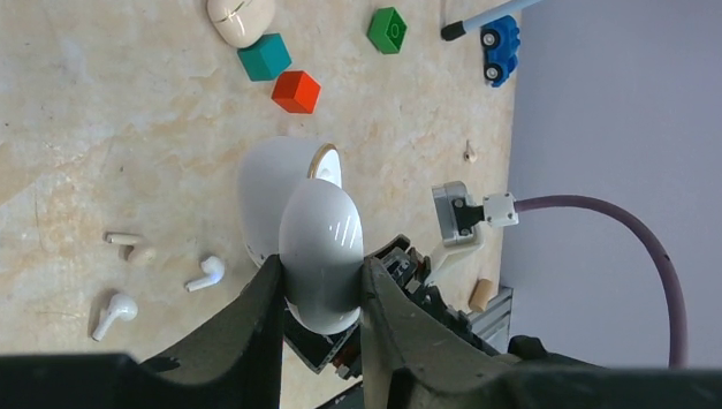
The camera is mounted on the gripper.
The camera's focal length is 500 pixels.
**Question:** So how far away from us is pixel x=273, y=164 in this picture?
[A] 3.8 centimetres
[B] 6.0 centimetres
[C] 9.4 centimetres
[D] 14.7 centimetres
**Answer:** [D] 14.7 centimetres

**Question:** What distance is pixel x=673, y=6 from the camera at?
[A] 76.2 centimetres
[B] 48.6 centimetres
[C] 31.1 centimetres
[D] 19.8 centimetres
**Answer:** [A] 76.2 centimetres

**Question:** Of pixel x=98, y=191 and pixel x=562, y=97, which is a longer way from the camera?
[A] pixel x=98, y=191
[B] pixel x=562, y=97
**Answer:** [B] pixel x=562, y=97

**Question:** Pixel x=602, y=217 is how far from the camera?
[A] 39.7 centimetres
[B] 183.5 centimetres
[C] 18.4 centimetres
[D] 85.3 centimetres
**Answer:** [D] 85.3 centimetres

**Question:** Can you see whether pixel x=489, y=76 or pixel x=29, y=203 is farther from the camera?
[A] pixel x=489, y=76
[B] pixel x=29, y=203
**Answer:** [A] pixel x=489, y=76

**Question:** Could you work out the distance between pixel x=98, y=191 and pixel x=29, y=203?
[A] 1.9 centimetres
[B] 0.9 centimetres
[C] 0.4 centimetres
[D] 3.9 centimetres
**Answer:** [D] 3.9 centimetres

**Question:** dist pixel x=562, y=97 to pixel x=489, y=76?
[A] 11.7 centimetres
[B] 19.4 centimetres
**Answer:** [B] 19.4 centimetres

